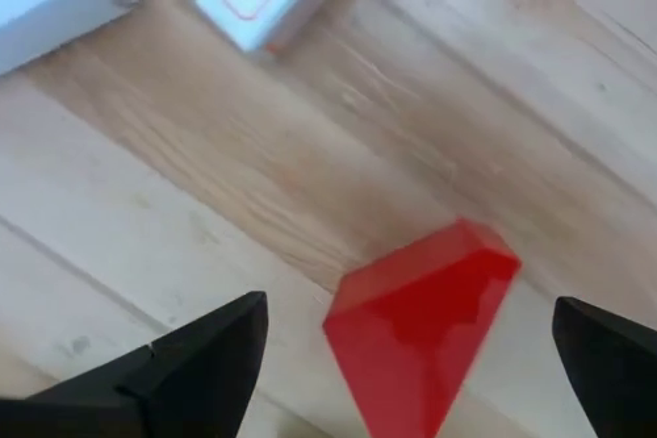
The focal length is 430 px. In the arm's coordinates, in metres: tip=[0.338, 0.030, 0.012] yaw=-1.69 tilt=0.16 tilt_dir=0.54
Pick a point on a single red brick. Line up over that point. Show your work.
Single red brick: pixel (423, 326)
Where the gripper would land: (413, 310)
Error right in the image ≈ 0.002 m
Error up in the image ≈ 0.000 m
Image right, in the arm's axes = (cos(yaw), sin(yaw)) = (cos(-1.69), sin(-1.69)) = (-0.119, -0.993)
Image up, in the arm's axes = (-sin(yaw), cos(yaw)) = (0.993, -0.119)
Move = error right × image right + error up × image up = 0.002 × (-0.119, -0.993) + 0.000 × (0.993, -0.119) = (0.000, -0.002) m
New position = tip + move = (0.338, 0.030) + (0.000, -0.002) = (0.338, 0.028) m
Length of the move = √(0.000² + (-0.002)²) = 0.002 m
Lined up to begin with (within 0.02 m)? 0.002 < 0.02, so yes
